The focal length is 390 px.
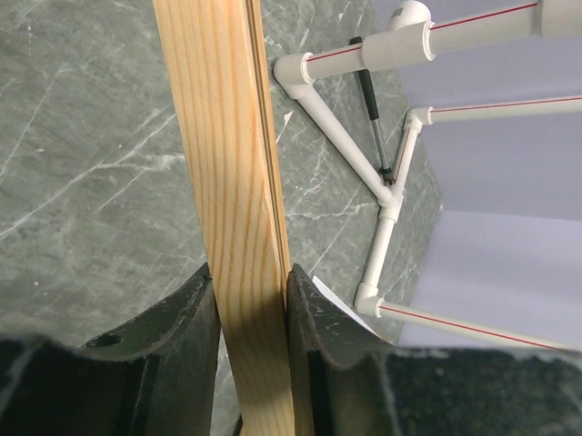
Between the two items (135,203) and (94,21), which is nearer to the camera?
(94,21)

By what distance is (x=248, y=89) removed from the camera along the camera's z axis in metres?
0.098

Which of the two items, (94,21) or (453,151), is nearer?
(94,21)

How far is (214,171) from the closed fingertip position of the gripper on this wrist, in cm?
5.3

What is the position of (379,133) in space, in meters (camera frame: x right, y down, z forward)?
(0.144, -0.137, 0.648)

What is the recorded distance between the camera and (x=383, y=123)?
2.336 ft

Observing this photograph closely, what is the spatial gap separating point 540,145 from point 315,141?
483mm

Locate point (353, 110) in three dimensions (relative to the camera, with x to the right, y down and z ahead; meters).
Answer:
(0.096, -0.169, 0.620)

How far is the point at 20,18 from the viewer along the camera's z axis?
0.258 meters

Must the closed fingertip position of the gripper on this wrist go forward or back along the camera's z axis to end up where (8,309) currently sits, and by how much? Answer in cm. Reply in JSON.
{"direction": "forward", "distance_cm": 12.0}

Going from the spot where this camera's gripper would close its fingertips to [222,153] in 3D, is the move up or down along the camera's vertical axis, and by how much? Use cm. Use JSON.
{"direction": "up", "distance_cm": 3.6}

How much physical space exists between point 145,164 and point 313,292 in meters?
0.282

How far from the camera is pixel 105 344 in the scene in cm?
6.9

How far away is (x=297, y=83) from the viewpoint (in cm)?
45.2

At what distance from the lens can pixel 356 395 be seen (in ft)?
0.141

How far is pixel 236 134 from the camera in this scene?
0.102 meters

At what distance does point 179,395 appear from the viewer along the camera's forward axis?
7.1cm

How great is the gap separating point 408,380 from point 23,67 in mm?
324

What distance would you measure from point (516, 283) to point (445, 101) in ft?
1.455

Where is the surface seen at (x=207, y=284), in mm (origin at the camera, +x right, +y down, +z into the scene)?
(-24, 19, 112)

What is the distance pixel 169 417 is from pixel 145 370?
0.019 m

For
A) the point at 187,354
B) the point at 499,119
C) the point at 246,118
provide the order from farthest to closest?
the point at 499,119
the point at 246,118
the point at 187,354

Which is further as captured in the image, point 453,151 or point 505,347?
point 453,151

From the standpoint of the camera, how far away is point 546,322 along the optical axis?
2.693 ft

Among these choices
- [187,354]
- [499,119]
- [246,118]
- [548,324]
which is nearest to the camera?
[187,354]

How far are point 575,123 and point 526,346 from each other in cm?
41.2

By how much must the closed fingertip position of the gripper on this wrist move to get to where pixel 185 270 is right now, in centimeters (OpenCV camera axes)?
(-9.4, 3.4, 24.3)
